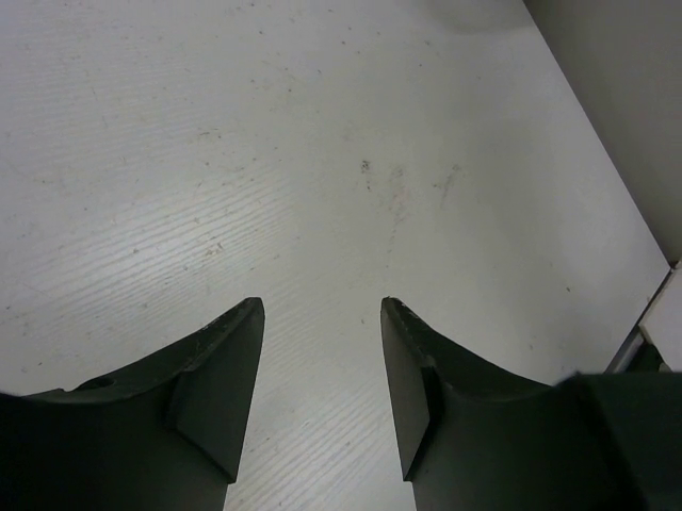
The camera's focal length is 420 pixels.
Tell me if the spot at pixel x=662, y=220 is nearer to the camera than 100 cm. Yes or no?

yes

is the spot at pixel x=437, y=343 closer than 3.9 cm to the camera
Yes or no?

no

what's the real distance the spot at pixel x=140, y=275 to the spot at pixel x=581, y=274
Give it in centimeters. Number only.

40.7

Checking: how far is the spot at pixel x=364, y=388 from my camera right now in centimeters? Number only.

26.0

